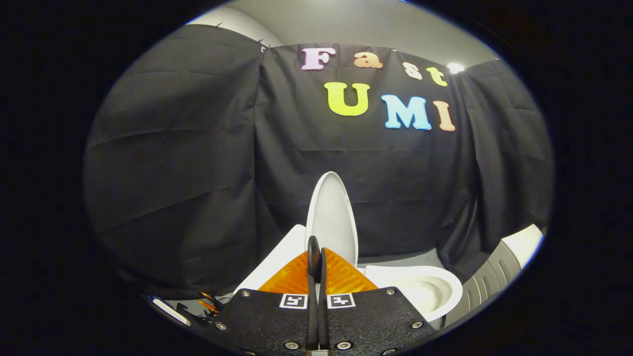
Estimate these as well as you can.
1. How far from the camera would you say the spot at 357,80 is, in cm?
The z-distance from the camera to the spot at 357,80 is 92.0 cm.
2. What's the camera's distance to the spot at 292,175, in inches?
Along the camera's viewing axis, the spot at 292,175 is 40.9 in out.
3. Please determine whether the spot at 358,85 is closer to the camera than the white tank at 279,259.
no
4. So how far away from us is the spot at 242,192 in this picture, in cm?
The spot at 242,192 is at a depth of 86.2 cm.
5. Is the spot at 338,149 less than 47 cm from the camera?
no
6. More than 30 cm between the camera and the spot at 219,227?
yes
